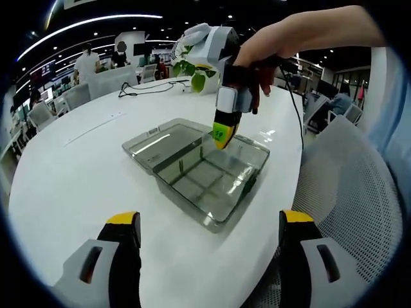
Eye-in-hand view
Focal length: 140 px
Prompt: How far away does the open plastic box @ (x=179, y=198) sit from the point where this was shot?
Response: That's 14.9cm.

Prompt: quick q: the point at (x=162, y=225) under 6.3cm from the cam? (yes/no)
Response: No.

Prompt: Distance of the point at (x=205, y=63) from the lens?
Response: About 15.9cm from the camera.

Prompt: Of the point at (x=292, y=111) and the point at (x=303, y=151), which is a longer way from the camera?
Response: The point at (x=292, y=111), I'd say.

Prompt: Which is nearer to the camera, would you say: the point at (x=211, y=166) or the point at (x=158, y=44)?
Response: Should be the point at (x=211, y=166).

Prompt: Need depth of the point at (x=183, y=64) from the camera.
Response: The camera is 54.8cm from the point at (x=183, y=64).

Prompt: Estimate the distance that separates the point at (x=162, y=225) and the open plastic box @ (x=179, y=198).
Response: Roughly 5.1cm in a straight line.

